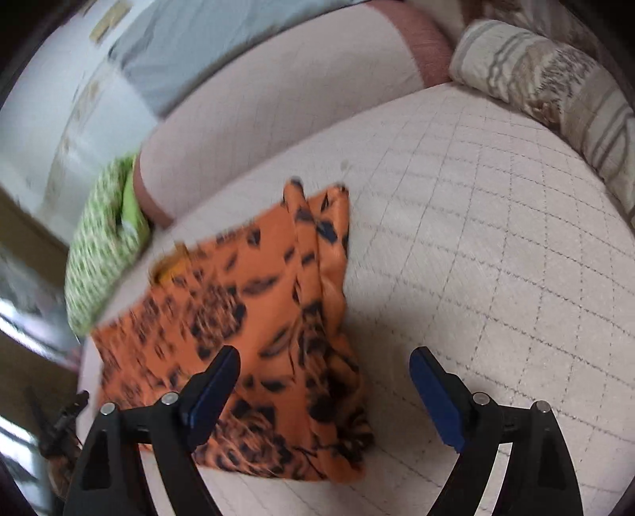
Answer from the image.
distance the quilted sofa seat at <496, 258> to point <433, 392>	0.121 metres
Euclidean distance point <360, 455> to point <136, 356>	0.299 metres
point <480, 299> camera range	0.139 metres
farther one between point <433, 392> and the quilted sofa seat at <496, 258>	the quilted sofa seat at <496, 258>
camera proximity point <208, 88> vs point <136, 356>	point <136, 356>
measured depth of point <183, 97>	0.403 metres
depth to point <360, 455>	0.124 metres
distance between point <480, 299> and point <208, 88>	0.586 metres
